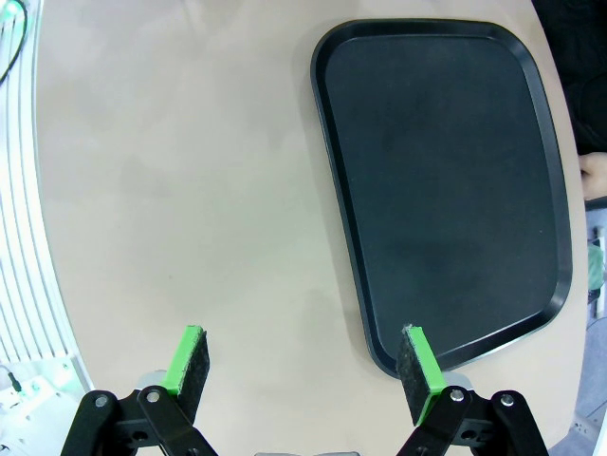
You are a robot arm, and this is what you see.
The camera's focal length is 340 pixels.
(1) Which is more close to camera, the point at (147, 279) or the point at (36, 203)?
Solution: The point at (147, 279), it seems.
(2) Quick one: depth of the point at (44, 128)? No need to be exact.
Solution: About 258 millimetres from the camera.
(3) I'd like the distance from the camera to the point at (381, 56). No need to be exact.
Solution: 285 millimetres or so.
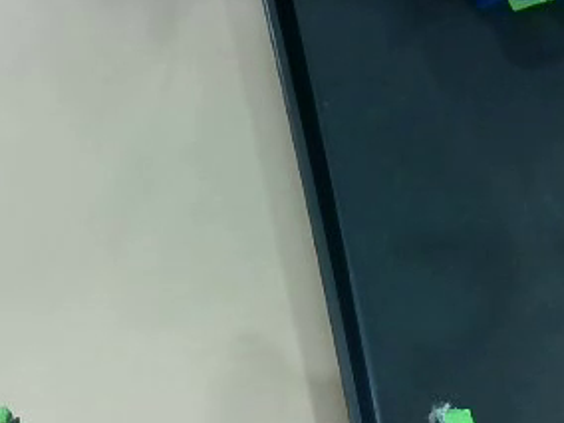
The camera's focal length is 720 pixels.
(4) Quick one: depth of the point at (207, 312)? No need to be exact.
Solution: About 295 millimetres from the camera.
(5) I'd like the distance from the camera to the point at (58, 171). No need to be exact.
Solution: 280 millimetres or so.
